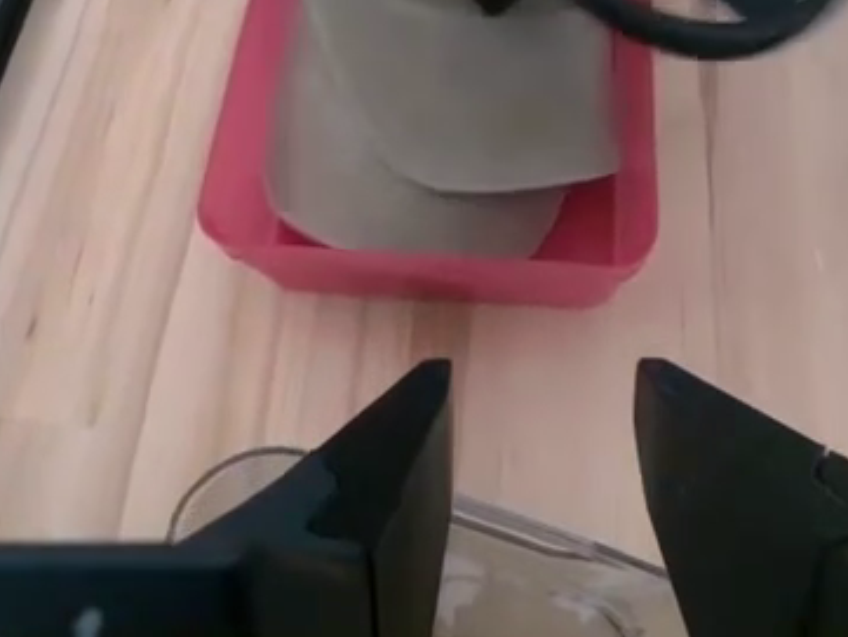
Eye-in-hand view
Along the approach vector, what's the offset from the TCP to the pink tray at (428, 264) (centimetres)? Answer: Something like 20.1 centimetres.
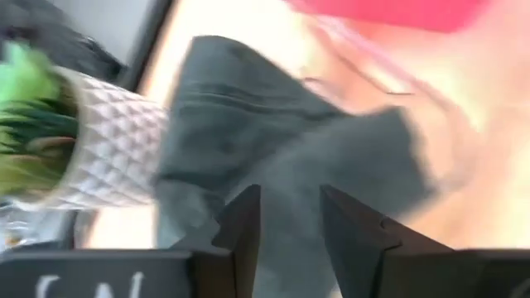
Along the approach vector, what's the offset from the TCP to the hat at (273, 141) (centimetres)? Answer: Something like 8.2 centimetres.
